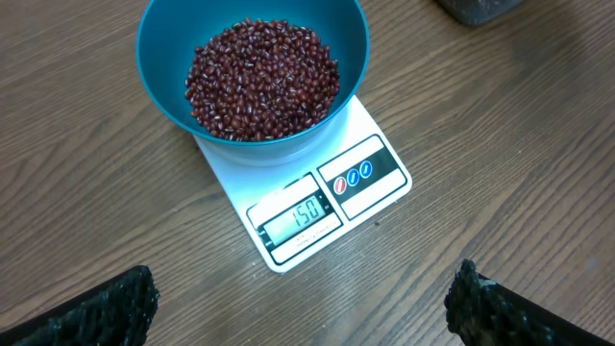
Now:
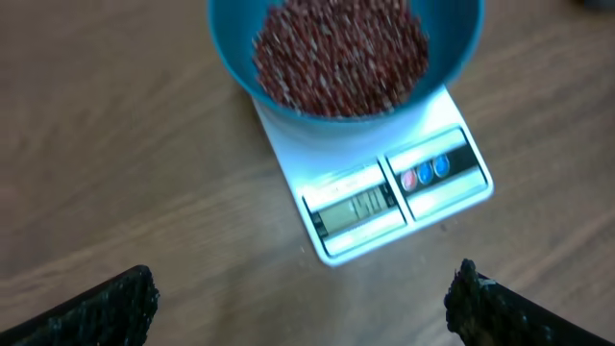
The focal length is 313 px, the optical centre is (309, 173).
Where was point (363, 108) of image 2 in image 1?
[288, 126]
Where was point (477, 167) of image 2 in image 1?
[395, 166]
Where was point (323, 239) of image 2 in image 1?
[270, 250]
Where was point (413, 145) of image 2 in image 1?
[339, 154]
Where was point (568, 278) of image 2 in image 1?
[484, 249]
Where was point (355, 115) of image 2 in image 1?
[281, 134]
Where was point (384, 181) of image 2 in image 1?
[318, 188]
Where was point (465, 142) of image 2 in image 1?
[382, 146]
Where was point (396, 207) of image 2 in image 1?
[331, 210]
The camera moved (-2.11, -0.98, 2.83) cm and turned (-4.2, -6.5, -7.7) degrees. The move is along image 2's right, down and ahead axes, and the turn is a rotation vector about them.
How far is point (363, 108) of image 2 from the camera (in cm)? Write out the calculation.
Same point in image 1: (288, 126)
Lens distortion: small
Corrected for the turn = (288, 126) rotated by (4.2, 6.5, 7.7) degrees = (332, 102)
Parallax in x = 332 − 363 = -31 px
Pixels from centre = 332 − 309 = 23 px
Depth = (focal length × move right − pixels from centre × move ahead) ÷ parallax = (313 × (-2.11) − 23 × 2.83) ÷ (-31) = (-660.43 − 65.09) ÷ (-31) = -725.52 ÷ (-31) = 23.4 cm
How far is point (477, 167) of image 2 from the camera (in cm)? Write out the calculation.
Same point in image 1: (395, 166)
Lens distortion: small
Corrected for the turn = (395, 166) rotated by (4.2, 6.5, 7.7) degrees = (437, 157)
Parallax in x = 437 − 477 = -40 px
Pixels from centre = 437 − 309 = 128 px
Depth = (focal length × move right − pixels from centre × move ahead) ÷ parallax = (313 × (-2.11) − 128 × 2.83) ÷ (-40) = (-660.43 − 362.24) ÷ (-40) = -1022.67 ÷ (-40) = 25.6 cm
